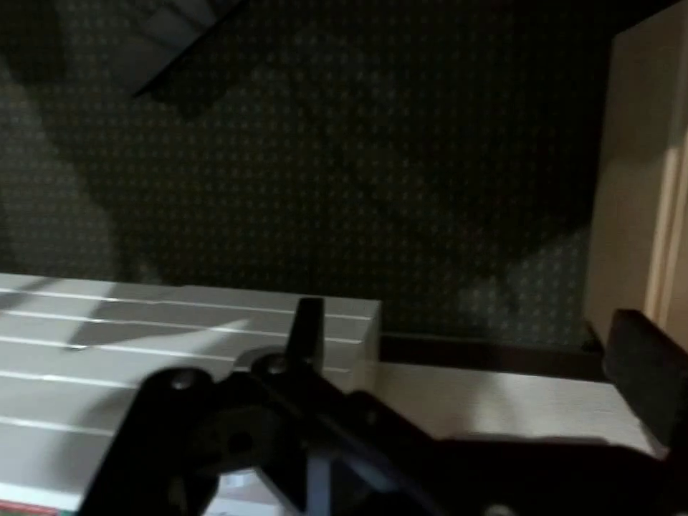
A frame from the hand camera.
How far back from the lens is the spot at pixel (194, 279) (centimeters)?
106.0 centimeters
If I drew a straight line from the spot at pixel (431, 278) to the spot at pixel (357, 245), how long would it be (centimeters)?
14.8 centimeters
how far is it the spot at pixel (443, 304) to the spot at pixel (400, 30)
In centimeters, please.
47.3 centimeters
